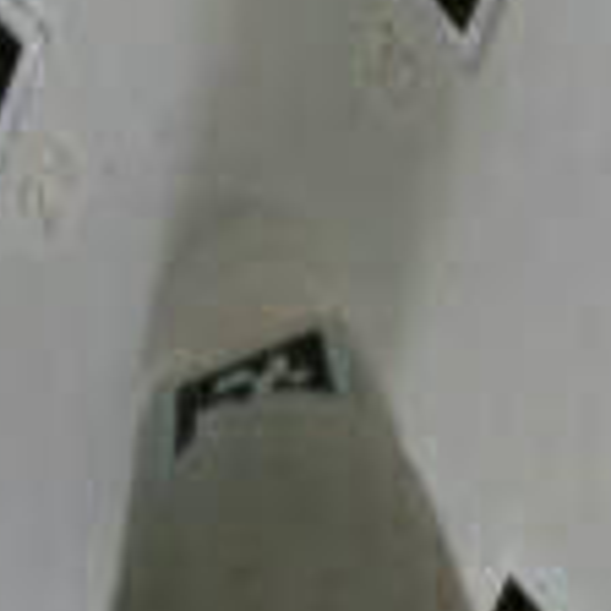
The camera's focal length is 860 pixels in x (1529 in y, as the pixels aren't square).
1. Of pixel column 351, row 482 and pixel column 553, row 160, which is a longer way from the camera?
pixel column 553, row 160
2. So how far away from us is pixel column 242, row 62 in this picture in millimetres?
approximately 146 millimeters
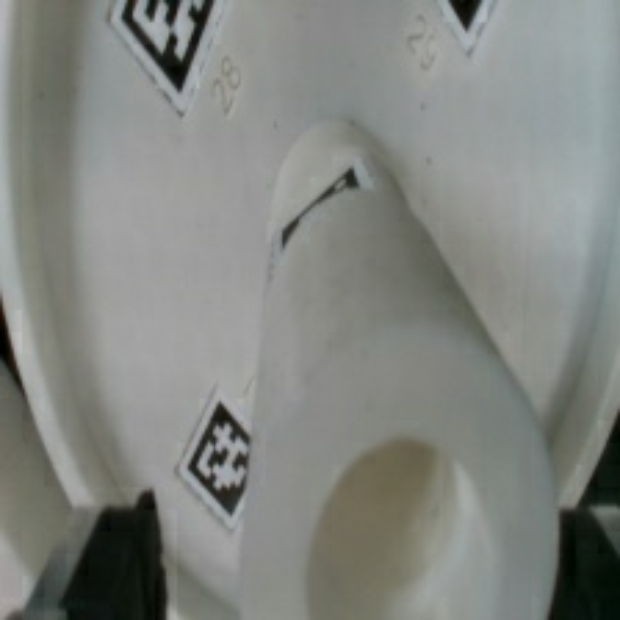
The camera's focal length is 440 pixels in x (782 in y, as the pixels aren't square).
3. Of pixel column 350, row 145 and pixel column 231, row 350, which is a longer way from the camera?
pixel column 231, row 350
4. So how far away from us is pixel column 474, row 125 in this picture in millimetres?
approximately 141 millimeters
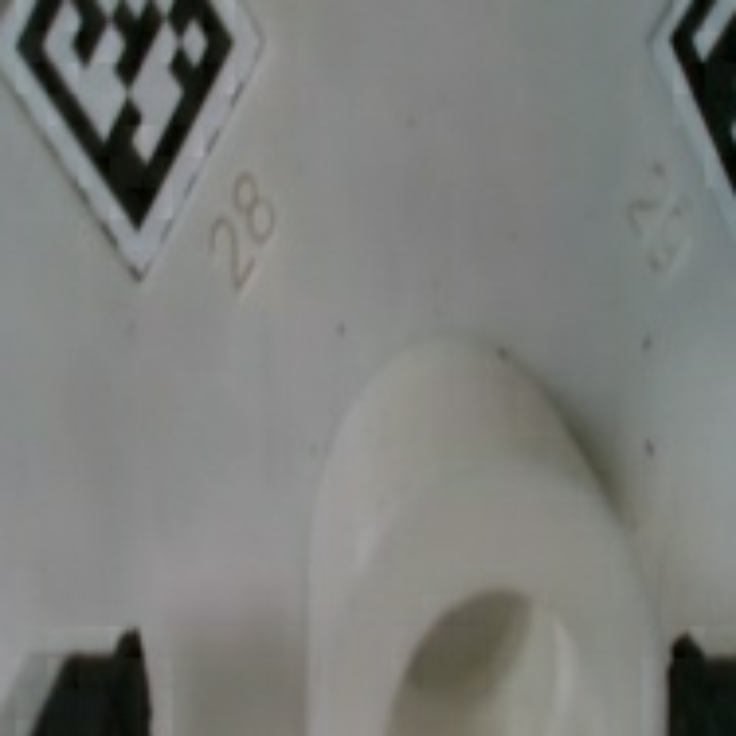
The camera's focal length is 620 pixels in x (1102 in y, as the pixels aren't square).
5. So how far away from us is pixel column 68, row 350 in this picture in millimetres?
approximately 83 millimeters
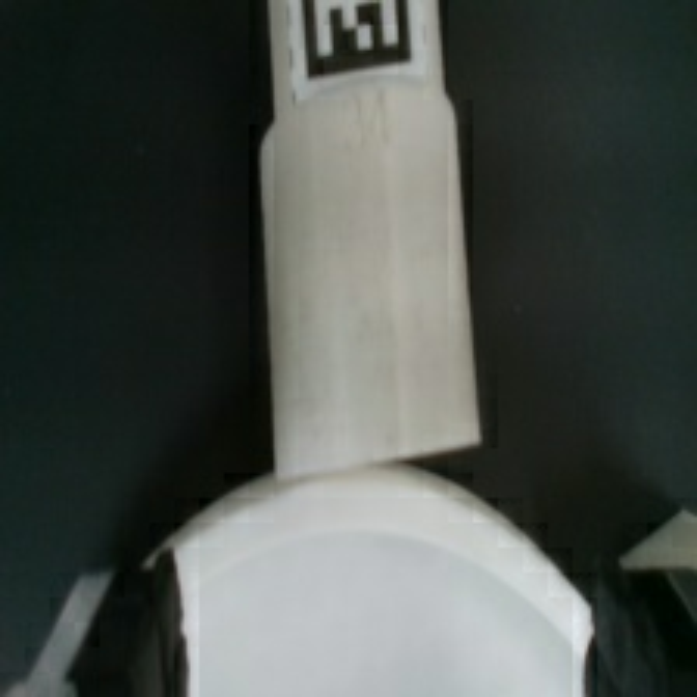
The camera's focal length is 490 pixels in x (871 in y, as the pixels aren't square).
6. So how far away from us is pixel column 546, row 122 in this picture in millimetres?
approximately 129 millimeters
